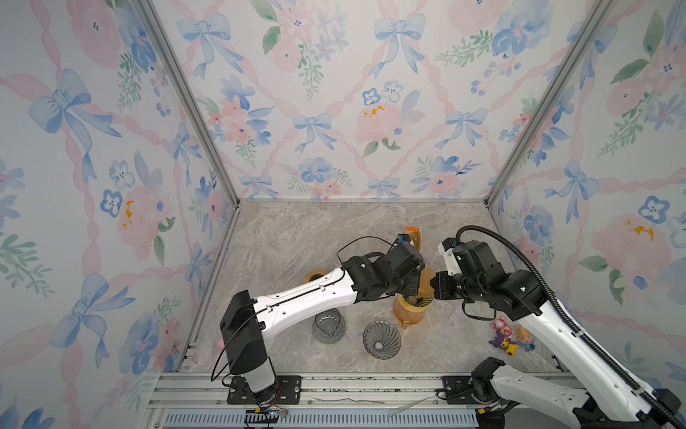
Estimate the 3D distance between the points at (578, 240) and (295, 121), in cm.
100.6
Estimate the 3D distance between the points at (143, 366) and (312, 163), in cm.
86.5
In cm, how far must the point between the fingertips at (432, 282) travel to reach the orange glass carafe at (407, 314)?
16.4
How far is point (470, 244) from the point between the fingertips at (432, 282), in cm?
20.7
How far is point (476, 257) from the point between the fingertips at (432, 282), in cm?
22.9
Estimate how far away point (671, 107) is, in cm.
57.0
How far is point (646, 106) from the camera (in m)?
0.623
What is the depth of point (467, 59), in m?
0.843
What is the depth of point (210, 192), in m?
1.087
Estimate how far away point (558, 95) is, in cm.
88.0
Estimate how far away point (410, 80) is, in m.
0.888
